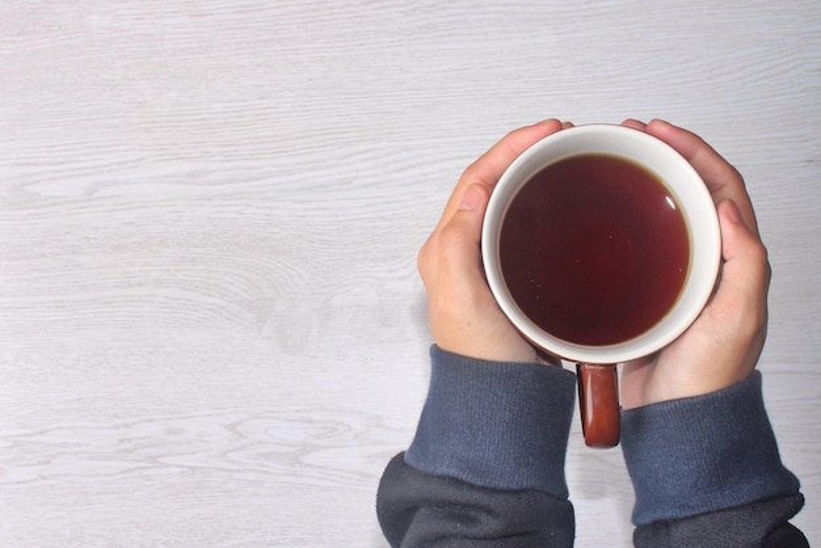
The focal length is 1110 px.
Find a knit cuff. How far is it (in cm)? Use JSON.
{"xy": [703, 454], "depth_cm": 47.9}
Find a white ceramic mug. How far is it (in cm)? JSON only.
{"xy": [697, 237], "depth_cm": 46.5}
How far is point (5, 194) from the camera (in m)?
0.599
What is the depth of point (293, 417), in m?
0.584
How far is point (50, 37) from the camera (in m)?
0.602
